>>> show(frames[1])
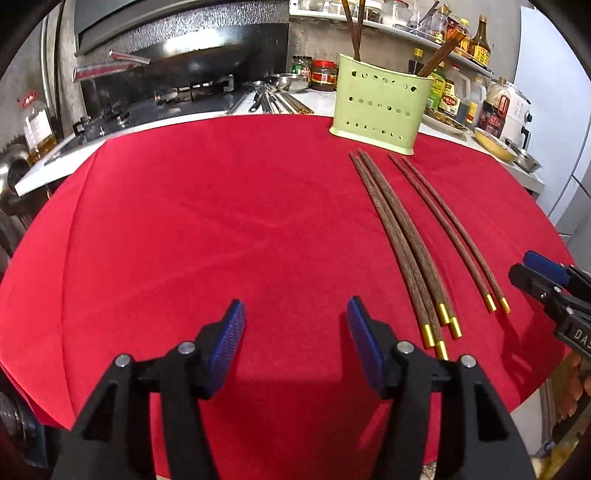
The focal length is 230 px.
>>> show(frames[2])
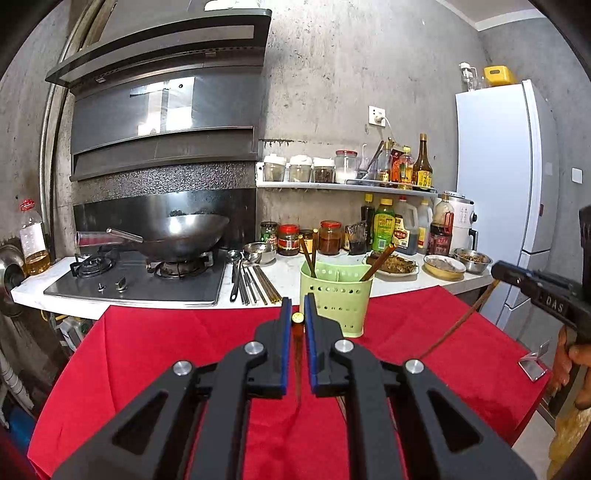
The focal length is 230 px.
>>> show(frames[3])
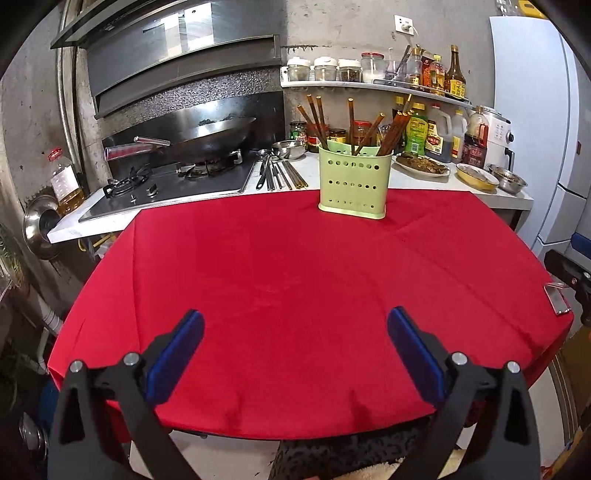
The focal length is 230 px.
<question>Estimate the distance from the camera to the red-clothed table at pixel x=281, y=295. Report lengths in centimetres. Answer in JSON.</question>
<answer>{"value_cm": 30}</answer>
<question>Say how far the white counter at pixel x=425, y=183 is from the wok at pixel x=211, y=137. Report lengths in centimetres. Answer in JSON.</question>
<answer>{"value_cm": 64}</answer>
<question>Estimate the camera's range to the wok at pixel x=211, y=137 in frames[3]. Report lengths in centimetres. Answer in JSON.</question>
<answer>{"value_cm": 54}</answer>
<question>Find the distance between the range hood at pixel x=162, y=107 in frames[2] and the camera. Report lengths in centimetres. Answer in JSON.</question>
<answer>{"value_cm": 64}</answer>
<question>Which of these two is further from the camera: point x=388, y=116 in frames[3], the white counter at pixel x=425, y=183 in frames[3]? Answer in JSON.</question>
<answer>{"value": "point x=388, y=116 in frames[3]"}</answer>
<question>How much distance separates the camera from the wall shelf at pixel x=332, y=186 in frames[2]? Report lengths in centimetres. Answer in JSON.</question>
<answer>{"value_cm": 79}</answer>
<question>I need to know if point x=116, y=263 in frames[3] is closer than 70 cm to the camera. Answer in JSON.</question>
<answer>{"value": true}</answer>
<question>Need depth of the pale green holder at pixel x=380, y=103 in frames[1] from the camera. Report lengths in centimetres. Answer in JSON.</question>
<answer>{"value_cm": 26}</answer>
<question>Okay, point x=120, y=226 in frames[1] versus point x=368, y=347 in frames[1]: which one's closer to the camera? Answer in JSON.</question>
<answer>{"value": "point x=368, y=347 in frames[1]"}</answer>
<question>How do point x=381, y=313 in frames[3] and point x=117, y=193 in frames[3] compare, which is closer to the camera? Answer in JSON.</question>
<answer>{"value": "point x=381, y=313 in frames[3]"}</answer>
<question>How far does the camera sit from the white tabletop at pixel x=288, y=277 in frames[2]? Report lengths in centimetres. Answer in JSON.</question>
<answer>{"value_cm": 72}</answer>
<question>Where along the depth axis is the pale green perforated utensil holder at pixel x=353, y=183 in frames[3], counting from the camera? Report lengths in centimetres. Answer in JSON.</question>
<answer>{"value_cm": 41}</answer>
